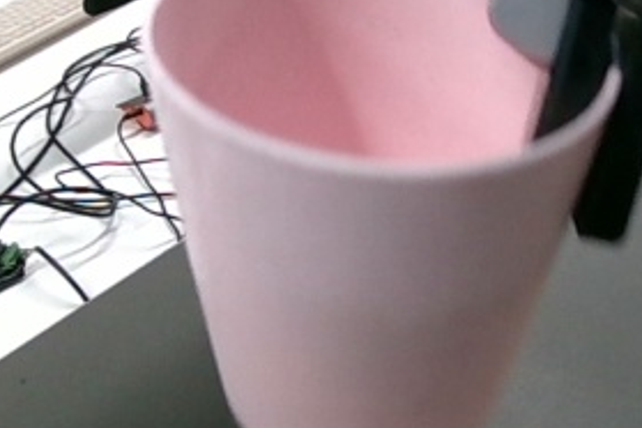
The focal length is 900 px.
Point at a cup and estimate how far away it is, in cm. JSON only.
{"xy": [376, 208], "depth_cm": 13.8}
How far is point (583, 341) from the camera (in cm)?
75.6
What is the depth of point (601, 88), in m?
0.158
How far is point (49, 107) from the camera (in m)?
1.020
